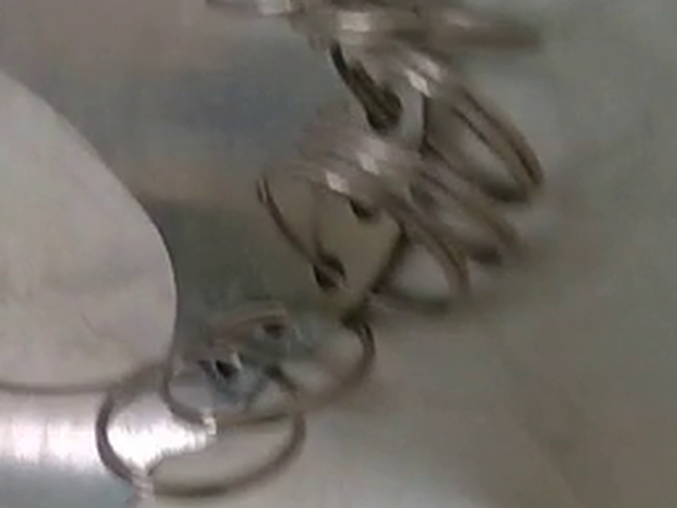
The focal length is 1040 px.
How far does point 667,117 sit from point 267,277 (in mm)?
45

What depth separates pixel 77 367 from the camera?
14.0cm

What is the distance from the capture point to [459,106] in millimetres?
103

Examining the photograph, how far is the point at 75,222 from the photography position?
0.14m

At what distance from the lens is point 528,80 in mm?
100

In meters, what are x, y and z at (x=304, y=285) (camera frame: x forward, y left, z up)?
(0.115, 0.004, -0.004)

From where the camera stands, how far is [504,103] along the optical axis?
0.10m

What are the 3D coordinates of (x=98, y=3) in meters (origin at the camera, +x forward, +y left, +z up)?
(0.132, 0.031, 0.032)

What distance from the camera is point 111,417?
137 millimetres

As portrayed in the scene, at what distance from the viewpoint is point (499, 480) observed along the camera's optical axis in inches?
4.11

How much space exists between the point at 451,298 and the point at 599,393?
0.02 meters

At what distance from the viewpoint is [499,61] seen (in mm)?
102

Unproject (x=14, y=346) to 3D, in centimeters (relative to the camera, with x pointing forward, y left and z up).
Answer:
(14.9, 4.8, -1.4)

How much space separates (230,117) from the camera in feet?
0.40

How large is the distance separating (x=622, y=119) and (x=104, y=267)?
0.07 metres

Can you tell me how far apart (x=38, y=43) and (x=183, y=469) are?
0.201 feet

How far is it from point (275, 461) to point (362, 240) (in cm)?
2.9
